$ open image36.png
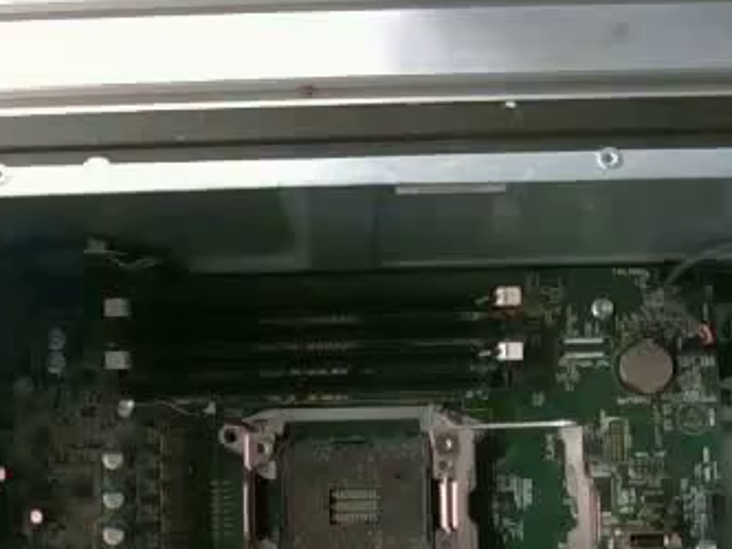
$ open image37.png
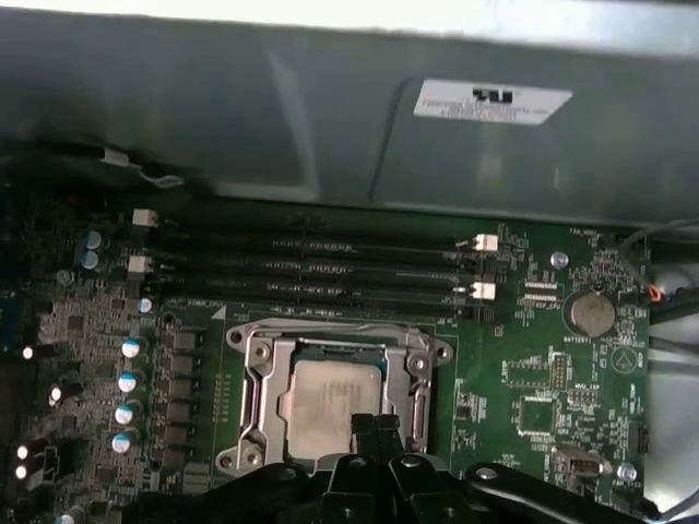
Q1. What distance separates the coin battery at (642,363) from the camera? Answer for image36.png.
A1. ~13.3 inches

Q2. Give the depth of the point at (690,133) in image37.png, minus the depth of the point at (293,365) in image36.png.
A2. -9.4 inches

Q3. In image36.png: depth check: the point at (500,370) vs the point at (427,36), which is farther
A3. the point at (427,36)

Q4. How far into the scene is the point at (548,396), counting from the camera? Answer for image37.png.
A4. ~7.8 inches

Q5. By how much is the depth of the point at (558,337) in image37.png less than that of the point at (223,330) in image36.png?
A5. 5.6 inches

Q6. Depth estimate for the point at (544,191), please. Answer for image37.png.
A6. ~6.2 inches

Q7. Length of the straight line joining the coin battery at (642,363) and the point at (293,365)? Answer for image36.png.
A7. ~5.3 inches

